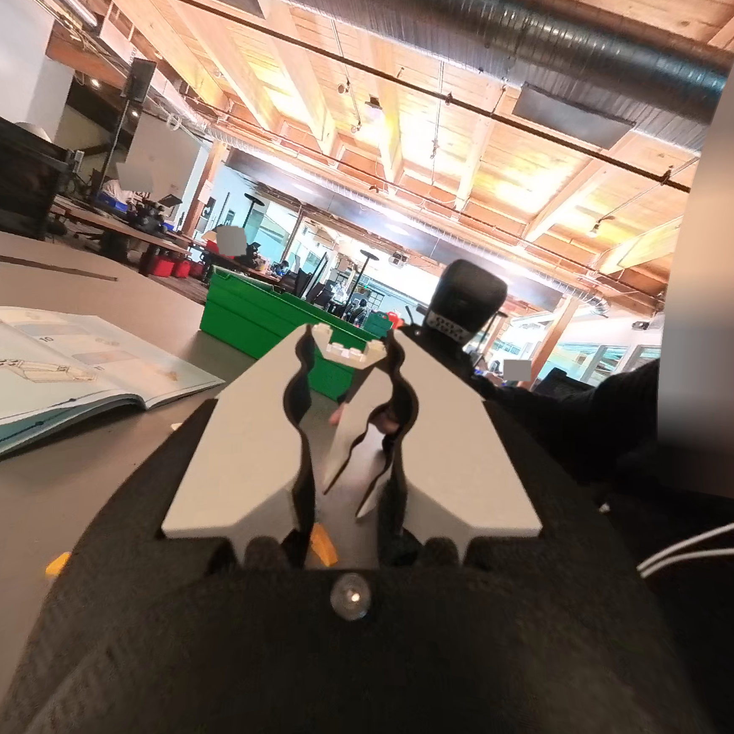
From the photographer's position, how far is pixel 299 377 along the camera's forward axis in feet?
0.33

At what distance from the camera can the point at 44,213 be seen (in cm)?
168.8

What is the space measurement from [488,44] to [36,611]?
9.238 ft

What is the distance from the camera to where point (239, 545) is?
0.204 ft

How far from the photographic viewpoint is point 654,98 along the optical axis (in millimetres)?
1878

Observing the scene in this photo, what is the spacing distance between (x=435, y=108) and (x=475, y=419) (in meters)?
5.09

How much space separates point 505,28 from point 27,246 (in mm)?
2537

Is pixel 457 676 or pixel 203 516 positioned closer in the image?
pixel 457 676

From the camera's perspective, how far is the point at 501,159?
438.6 cm

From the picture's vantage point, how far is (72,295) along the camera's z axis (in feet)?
1.34

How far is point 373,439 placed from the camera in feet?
1.44

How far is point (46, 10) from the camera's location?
4.76 m

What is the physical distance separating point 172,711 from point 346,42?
5.07m

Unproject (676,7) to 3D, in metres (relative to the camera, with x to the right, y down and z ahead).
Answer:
(1.906, -2.218, 2.158)

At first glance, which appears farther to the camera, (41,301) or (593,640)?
(41,301)

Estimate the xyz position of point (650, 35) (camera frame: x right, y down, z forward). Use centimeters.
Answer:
(143.5, -168.0, 176.8)

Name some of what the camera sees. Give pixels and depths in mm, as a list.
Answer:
- green bin (257, 319): 505 mm
- open instruction booklet (60, 376): 203 mm
- grey table (38, 521): 141 mm

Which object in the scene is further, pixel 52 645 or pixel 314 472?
pixel 314 472
